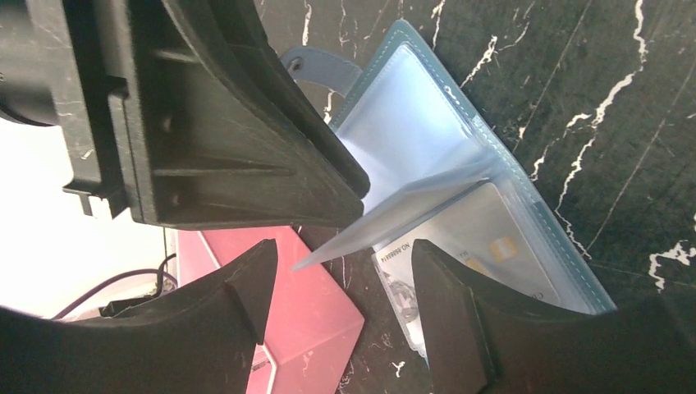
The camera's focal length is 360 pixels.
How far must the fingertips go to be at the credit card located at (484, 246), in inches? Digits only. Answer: 2.9
